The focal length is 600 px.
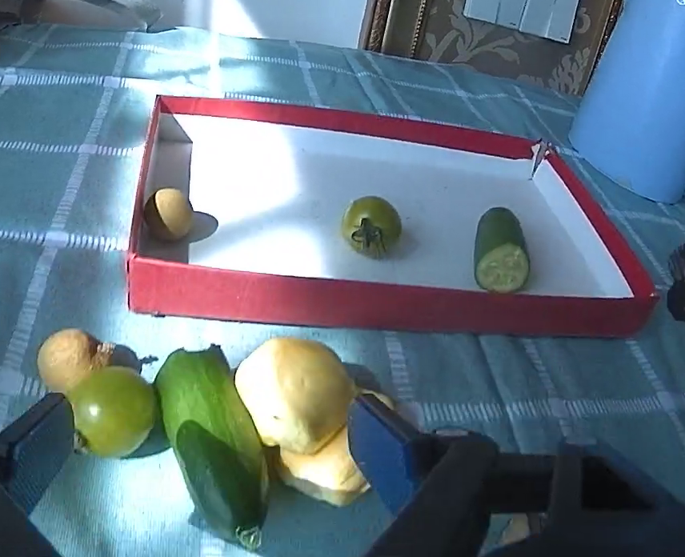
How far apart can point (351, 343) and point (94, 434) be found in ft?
0.449

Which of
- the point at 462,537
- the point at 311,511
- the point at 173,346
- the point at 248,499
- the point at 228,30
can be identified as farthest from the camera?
the point at 228,30

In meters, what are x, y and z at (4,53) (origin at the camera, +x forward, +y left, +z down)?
(0.454, 0.301, -0.209)

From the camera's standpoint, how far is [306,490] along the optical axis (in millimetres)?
217

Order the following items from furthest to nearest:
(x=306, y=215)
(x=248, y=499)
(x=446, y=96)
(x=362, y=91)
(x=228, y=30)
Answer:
(x=228, y=30)
(x=446, y=96)
(x=362, y=91)
(x=306, y=215)
(x=248, y=499)

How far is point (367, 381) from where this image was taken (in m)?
0.279

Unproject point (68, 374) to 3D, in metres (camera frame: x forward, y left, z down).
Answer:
(0.214, 0.106, 0.039)

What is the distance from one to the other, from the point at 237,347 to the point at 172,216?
0.263 ft

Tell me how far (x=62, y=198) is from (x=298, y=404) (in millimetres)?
209

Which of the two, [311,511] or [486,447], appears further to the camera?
[311,511]

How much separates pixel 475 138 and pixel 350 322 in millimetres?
231

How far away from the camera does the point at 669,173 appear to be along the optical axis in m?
0.535

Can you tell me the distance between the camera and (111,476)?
20.5 centimetres

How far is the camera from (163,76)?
47.9cm

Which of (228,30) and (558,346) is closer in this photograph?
(558,346)

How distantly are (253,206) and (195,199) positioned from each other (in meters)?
0.035

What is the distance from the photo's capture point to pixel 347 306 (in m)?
0.286

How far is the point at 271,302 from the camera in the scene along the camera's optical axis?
0.276 m

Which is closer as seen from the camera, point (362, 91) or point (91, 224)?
point (91, 224)

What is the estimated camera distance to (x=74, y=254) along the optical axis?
28.8 centimetres

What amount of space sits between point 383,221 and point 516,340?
10.1cm

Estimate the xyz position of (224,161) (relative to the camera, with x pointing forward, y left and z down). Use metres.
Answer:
(0.391, 0.078, -0.079)

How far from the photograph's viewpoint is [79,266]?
0.282m
